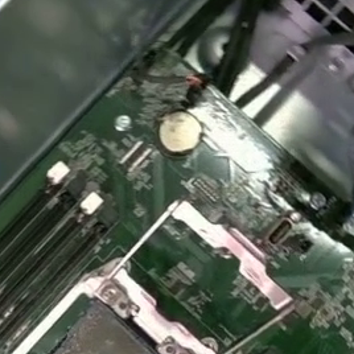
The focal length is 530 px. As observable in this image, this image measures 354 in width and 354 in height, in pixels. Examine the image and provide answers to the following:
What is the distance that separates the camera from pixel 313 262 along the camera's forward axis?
257 mm

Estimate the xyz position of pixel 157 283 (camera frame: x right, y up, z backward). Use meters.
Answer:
(-0.009, -0.050, -0.246)

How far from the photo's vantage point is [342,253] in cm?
26.0

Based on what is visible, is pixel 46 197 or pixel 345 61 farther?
pixel 345 61

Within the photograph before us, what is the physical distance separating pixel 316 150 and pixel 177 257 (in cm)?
9.3

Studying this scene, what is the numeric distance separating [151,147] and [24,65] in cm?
10.3

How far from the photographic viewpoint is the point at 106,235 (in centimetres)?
24.7

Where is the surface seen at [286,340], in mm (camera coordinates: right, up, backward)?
(51, -77, -249)

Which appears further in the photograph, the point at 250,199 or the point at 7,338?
the point at 250,199

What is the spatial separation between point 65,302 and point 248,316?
0.087 metres

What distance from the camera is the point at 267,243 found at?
0.838 ft

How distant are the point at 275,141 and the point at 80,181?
0.097m

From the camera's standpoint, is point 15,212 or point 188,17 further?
point 188,17

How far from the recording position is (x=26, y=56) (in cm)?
15.8

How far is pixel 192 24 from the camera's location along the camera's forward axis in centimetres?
28.5

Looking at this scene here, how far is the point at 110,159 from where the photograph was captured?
25.4 cm

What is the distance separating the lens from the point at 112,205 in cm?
25.0
